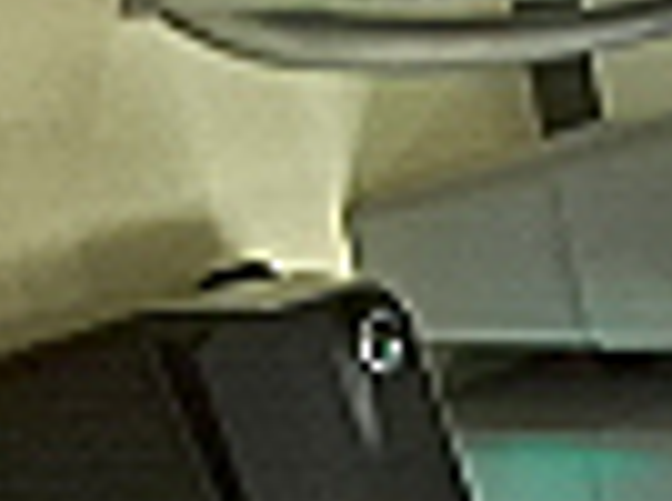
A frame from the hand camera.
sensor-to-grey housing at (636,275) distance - 34.0 inches.
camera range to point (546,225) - 36.5 inches.
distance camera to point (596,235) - 34.8 inches.
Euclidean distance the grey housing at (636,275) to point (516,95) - 25.0 inches.
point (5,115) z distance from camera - 35.5 inches.
